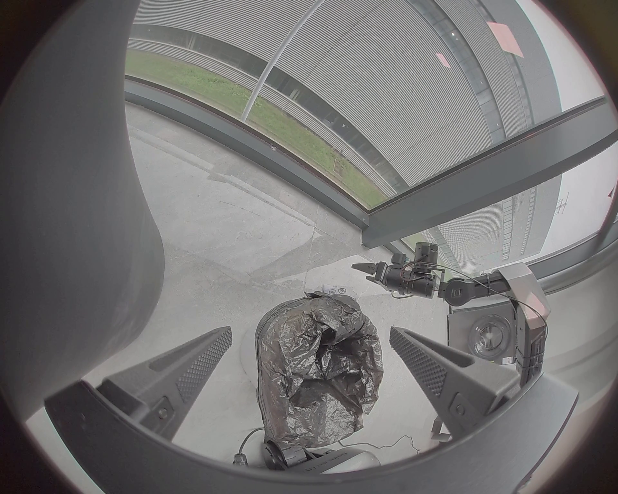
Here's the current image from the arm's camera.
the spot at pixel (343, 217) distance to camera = 0.670 metres
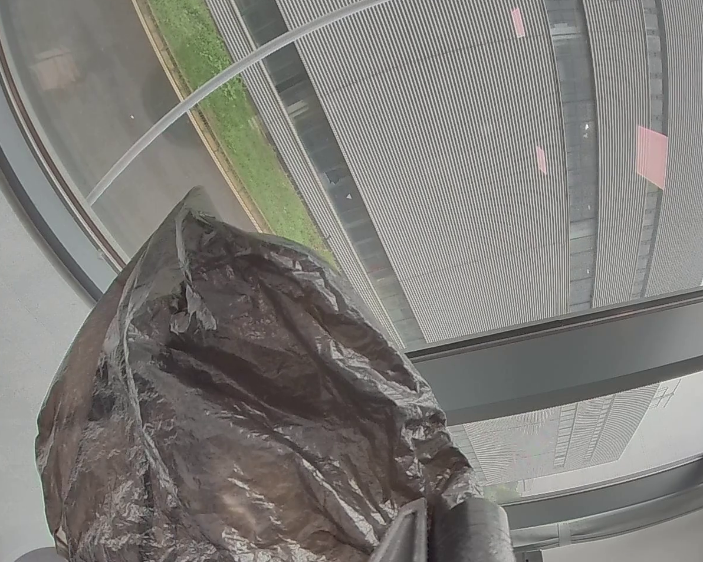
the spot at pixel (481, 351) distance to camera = 0.580 metres
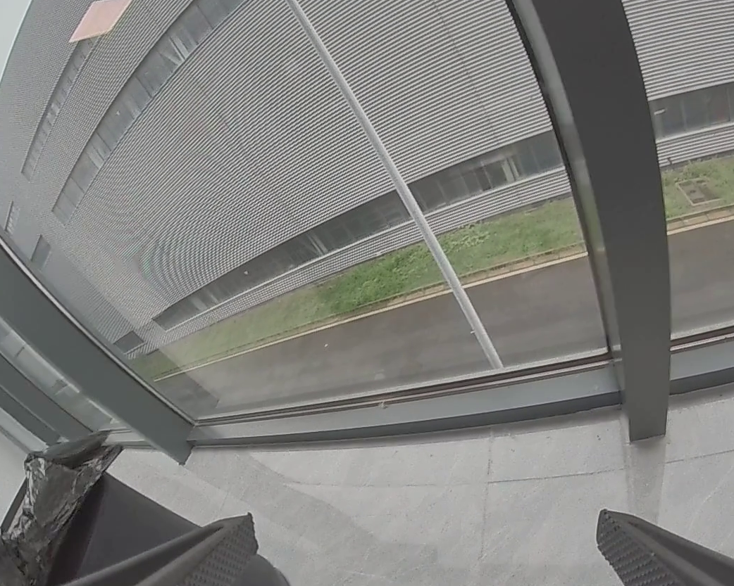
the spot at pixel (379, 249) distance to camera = 0.565 metres
